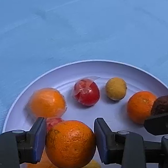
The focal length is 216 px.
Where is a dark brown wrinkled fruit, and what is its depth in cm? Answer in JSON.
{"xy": [163, 104], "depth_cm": 17.1}
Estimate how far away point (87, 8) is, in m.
0.402
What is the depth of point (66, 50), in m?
0.324
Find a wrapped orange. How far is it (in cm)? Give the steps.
Location: (47, 103)
Opposite edges: (26, 105), (65, 101)
Size in the image = sqrt((65 - 26)**2 + (105 - 101)**2) = 39 px
Actual size ~ 4.3 cm
Distance from the camera = focal length * actual size / size in the image = 216 * 4.3 / 39 = 23.8 cm
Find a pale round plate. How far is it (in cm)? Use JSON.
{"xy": [136, 77], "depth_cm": 25.9}
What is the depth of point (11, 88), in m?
0.281
